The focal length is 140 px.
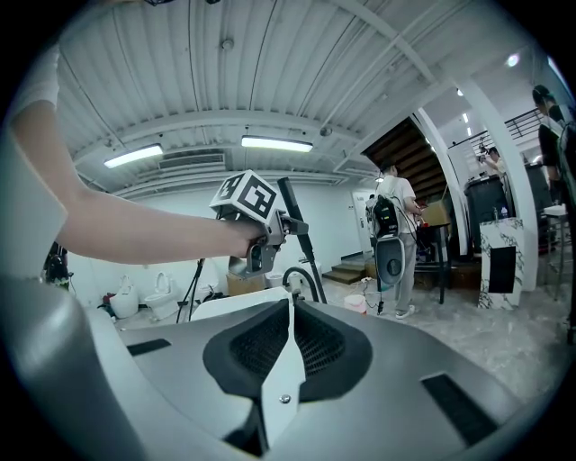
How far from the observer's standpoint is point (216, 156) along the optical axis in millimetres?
2575

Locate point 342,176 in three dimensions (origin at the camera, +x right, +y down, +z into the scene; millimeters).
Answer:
(1686, -1646, 4186)

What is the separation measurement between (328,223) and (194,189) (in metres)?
4.041

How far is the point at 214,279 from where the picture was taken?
2839mm

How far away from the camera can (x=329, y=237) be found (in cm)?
428.0

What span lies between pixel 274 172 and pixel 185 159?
215.2 centimetres

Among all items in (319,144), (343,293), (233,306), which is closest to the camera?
(233,306)

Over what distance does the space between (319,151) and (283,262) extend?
3.159 meters

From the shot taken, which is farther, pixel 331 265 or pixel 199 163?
pixel 331 265

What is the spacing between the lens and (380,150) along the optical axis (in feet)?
10.017

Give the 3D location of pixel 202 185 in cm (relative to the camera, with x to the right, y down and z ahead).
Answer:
(-235.6, -107.7, 321.4)

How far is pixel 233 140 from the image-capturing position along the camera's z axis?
250.1 centimetres

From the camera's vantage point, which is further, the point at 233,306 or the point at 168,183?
the point at 168,183

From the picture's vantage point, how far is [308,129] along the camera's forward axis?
2327 millimetres

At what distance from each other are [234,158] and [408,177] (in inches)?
195.69

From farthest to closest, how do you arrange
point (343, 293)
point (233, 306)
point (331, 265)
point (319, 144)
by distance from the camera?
point (331, 265)
point (319, 144)
point (343, 293)
point (233, 306)

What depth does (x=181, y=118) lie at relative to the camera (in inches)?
59.43

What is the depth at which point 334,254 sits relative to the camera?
4245 millimetres

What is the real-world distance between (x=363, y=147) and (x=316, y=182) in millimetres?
1758

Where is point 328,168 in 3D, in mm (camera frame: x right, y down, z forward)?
(1254, -1945, 4354)

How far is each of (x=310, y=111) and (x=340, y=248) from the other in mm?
3911

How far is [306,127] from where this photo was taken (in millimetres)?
2271

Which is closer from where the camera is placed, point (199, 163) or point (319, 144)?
point (199, 163)
